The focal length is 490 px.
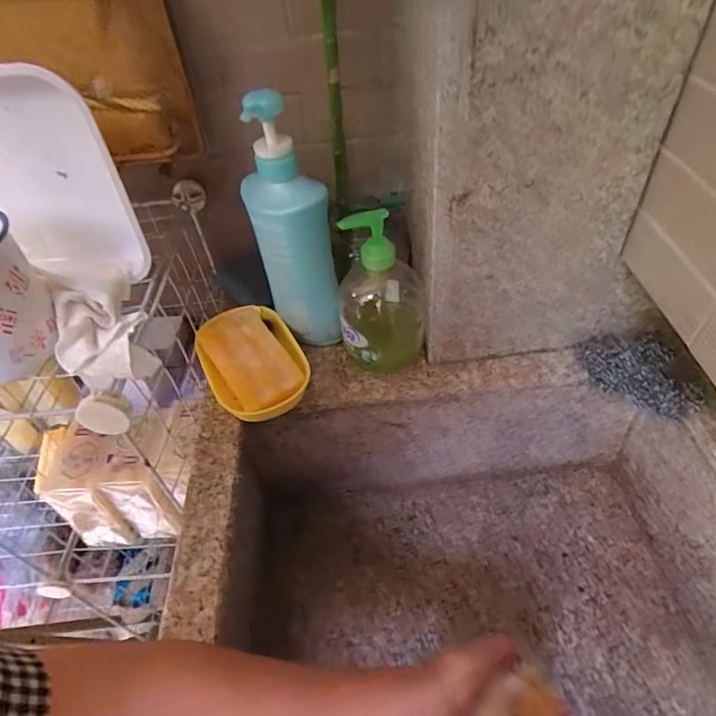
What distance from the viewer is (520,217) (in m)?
0.399

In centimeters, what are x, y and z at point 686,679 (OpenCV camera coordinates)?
(33.1, 32.4, 49.0)

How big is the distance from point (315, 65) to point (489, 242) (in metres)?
0.363

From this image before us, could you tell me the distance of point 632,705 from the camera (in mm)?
479

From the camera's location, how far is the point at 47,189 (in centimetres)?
43.3

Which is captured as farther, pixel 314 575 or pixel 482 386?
pixel 314 575

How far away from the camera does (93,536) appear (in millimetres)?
595

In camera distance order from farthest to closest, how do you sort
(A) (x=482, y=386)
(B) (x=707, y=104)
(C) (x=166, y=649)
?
(A) (x=482, y=386) > (B) (x=707, y=104) > (C) (x=166, y=649)

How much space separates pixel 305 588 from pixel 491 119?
526mm

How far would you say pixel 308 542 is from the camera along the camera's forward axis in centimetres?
62.6

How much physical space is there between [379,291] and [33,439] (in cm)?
56.6

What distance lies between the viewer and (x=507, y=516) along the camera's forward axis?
622 millimetres

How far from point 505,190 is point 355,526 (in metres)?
0.447

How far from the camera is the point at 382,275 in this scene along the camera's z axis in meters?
0.480

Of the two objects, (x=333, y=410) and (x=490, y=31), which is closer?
(x=490, y=31)

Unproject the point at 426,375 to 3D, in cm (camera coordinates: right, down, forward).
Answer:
(7.2, 1.9, 50.5)

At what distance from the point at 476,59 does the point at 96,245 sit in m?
0.357

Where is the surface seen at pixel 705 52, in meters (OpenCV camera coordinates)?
(0.230, -0.202, 0.322)

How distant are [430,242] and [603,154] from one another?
14.3cm

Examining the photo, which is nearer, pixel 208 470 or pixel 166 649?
pixel 166 649

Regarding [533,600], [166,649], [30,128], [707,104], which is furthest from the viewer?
[533,600]

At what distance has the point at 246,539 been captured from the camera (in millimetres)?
610

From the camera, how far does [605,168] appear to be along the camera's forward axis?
375 mm
